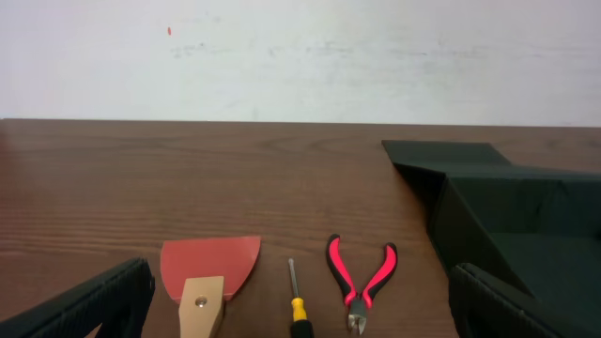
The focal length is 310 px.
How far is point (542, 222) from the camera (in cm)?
35.0
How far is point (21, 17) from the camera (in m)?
0.560
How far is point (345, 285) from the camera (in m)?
0.285
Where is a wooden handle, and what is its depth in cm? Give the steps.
Pixel: (201, 303)
Edges: (179, 306), (223, 307)
Size in pixels = sqrt((223 - 179)^2 + (307 - 306)^2) = 44 px
Actual size ≈ 3.5 cm
Distance = focal length * actual size / size in pixels = 310 * 3.5 / 44 = 24.7 cm
